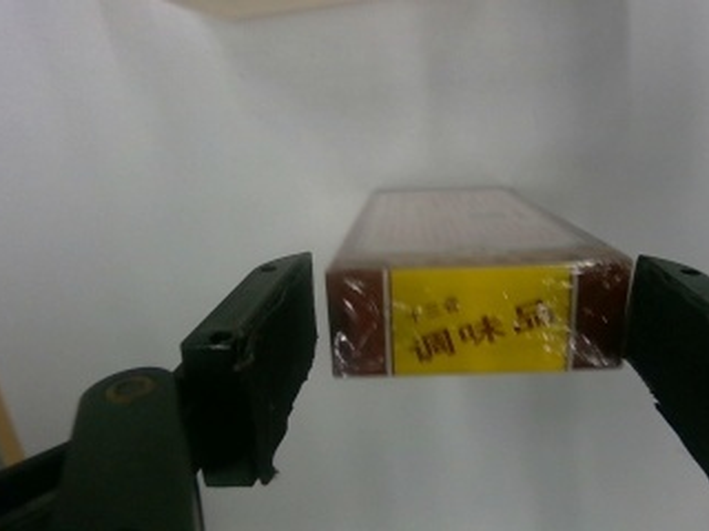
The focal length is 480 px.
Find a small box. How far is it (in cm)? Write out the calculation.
Position in the image: (481, 299)
Edge pixels: (326, 283), (630, 278)
Apparent size = √((630 − 326)² + (283 − 278)²) = 304 px
Actual size ≈ 5.5 cm
Depth = focal length × actual size ÷ apparent size = 480 × 5.5 ÷ 304 = 8.7 cm
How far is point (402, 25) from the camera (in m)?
0.189
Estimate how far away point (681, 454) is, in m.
0.247
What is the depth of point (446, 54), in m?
0.193
